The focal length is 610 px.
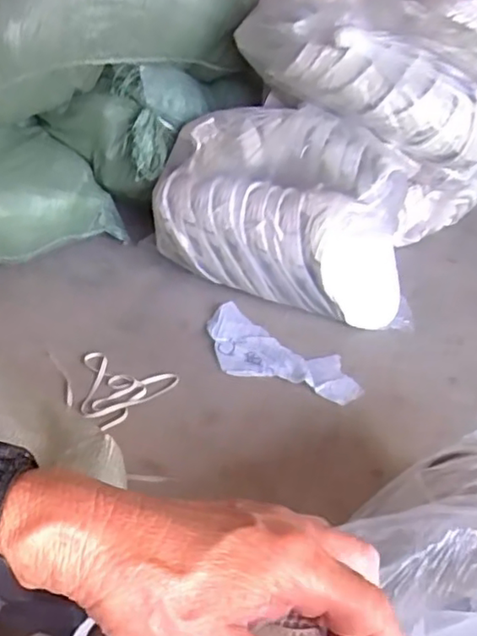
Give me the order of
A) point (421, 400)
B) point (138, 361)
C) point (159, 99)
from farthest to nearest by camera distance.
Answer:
point (159, 99), point (138, 361), point (421, 400)

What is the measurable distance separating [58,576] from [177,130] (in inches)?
45.93

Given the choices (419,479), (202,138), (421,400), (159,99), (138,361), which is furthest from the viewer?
(159,99)

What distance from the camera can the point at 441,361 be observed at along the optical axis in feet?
3.10

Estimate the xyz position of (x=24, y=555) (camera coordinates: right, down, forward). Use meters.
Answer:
(-0.067, 0.075, 0.185)

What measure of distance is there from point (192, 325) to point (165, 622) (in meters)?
0.91

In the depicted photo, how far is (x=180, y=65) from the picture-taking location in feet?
4.23

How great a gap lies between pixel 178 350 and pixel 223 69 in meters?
0.64

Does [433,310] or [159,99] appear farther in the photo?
[159,99]

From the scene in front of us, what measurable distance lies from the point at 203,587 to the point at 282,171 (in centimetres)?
90.8

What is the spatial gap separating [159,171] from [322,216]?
1.318 ft

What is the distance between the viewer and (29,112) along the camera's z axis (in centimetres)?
136.8

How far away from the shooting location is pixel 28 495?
0.633 ft

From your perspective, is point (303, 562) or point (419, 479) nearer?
point (303, 562)

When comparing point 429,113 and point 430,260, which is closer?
point 429,113

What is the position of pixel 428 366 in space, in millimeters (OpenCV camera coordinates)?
(286, 74, 941)

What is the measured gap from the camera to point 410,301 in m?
1.07

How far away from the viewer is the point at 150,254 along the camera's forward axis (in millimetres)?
1304

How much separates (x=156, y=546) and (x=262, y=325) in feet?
2.99

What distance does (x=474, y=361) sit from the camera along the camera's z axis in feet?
3.13

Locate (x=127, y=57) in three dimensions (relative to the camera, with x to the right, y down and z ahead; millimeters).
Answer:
(-218, -510, 1220)

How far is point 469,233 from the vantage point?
1252 millimetres

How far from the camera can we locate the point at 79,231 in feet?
4.28
